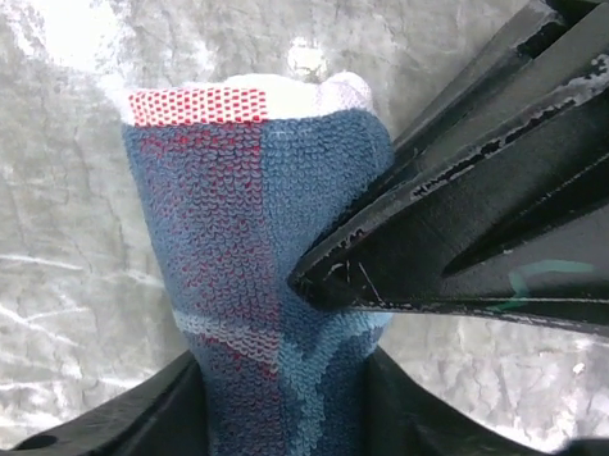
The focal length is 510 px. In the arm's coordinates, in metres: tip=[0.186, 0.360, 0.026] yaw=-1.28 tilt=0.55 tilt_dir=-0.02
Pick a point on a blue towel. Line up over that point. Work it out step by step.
Blue towel: at (248, 164)
Going straight down, the gripper lands at: (287, 351)
Error right in the image ≈ -0.011 m
Error up in the image ≈ 0.058 m
Image right, in the arm's axes = (cos(yaw), sin(yaw)) = (cos(-1.28), sin(-1.28)) = (0.287, -0.958)
Image up, in the arm's axes = (-sin(yaw), cos(yaw)) = (0.958, 0.287)
Move = error right × image right + error up × image up = -0.011 × (0.287, -0.958) + 0.058 × (0.958, 0.287) = (0.052, 0.027) m
Goal = tip + move = (0.186, 0.360) + (0.052, 0.027) = (0.238, 0.387) m
Length of the move = √(0.052² + 0.027²) = 0.059 m
Lined up before moving (within 0.02 m)? 0.059 ≥ 0.02, so no
